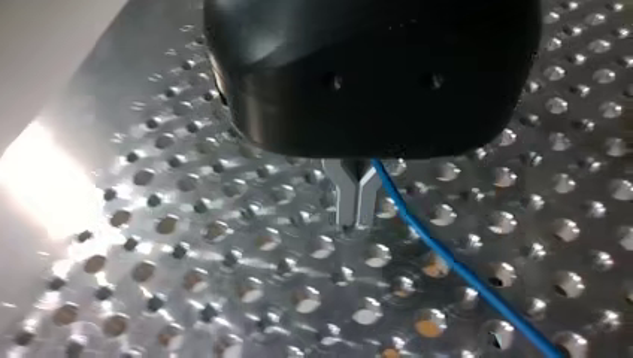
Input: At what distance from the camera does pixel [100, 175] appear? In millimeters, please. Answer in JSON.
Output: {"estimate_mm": 194}
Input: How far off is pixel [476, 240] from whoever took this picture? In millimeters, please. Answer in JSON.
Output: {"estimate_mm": 157}
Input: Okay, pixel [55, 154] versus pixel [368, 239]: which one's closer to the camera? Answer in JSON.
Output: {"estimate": "pixel [368, 239]"}
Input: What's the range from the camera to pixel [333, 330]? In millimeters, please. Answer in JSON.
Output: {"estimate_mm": 145}
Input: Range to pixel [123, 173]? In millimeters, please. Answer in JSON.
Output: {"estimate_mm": 193}
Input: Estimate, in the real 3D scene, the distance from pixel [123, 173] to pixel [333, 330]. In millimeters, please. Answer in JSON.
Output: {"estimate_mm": 113}
